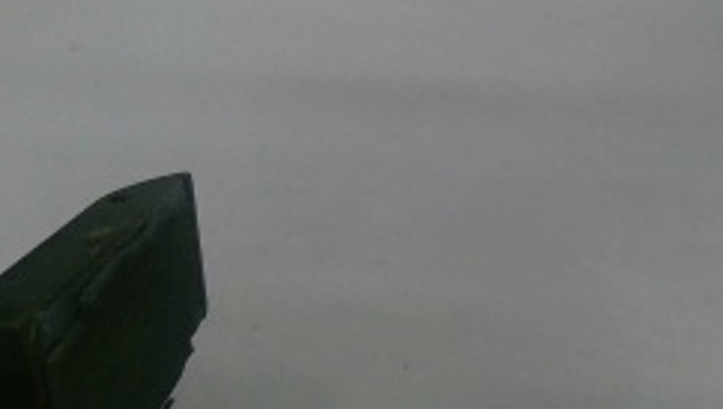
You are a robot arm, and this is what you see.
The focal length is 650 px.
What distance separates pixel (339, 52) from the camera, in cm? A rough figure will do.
16 cm
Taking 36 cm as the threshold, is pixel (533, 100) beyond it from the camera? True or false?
False
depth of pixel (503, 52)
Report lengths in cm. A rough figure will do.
16 cm
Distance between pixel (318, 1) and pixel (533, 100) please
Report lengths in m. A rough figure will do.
0.06 m
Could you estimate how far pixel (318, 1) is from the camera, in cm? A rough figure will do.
17 cm
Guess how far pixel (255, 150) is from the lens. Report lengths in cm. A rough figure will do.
15 cm
